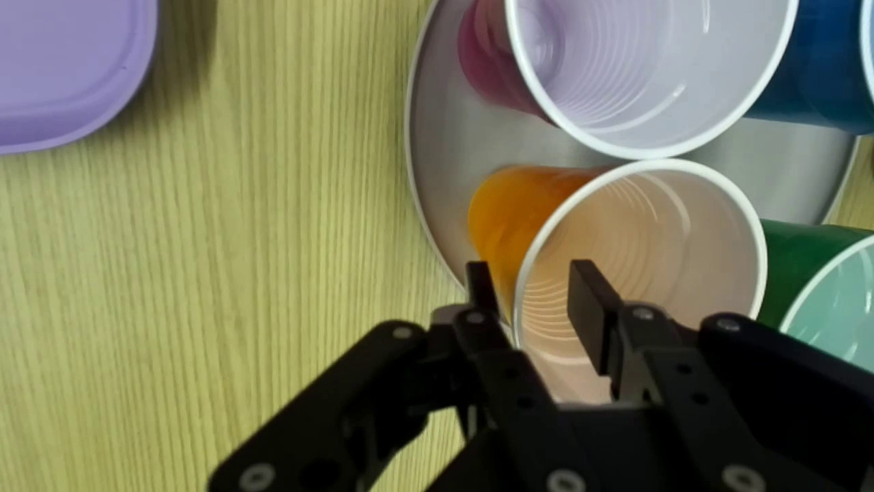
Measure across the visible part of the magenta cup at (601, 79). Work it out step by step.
Actual size ≈ 12.8 cm
Endpoints: (467, 79), (770, 79)
Size in pixels = 770 - 467 = 303 px
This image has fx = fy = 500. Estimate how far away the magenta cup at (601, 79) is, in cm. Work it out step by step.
Depth = focal length * actual size / size in pixels = 500 * 12.8 / 303 = 21.1 cm
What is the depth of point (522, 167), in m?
0.26
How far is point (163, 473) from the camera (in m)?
0.28
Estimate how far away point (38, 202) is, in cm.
23.2
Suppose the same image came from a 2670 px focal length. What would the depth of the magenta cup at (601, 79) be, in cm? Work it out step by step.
Depth = focal length * actual size / size in pixels = 2670 * 12.8 / 303 = 112.8 cm
